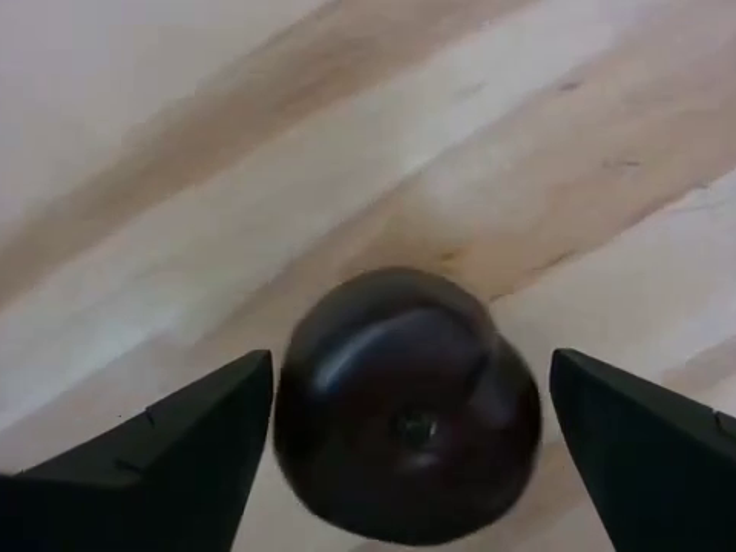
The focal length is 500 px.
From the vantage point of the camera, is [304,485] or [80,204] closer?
[304,485]

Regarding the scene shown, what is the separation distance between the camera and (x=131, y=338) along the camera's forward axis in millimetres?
135

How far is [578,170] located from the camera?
0.13 meters

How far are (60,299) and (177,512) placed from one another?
93 mm

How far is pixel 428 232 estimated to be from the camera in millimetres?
130

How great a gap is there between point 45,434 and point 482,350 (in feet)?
0.42

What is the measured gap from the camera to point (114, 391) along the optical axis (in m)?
0.14

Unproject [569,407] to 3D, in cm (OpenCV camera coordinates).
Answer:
(4.0, 2.6, 9.9)

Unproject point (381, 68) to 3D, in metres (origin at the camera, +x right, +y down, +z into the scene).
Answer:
(0.003, -0.050, 0.120)

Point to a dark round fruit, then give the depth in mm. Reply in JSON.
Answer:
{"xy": [404, 402], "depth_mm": 90}

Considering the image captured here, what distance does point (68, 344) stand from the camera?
13.6 centimetres

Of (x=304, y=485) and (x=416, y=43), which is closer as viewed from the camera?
(x=304, y=485)

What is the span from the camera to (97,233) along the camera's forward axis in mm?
128

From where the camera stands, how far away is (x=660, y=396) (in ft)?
0.26

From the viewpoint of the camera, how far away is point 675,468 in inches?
2.75

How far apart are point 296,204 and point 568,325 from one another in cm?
8.1

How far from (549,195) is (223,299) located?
0.09 metres

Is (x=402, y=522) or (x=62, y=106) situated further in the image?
(x=62, y=106)
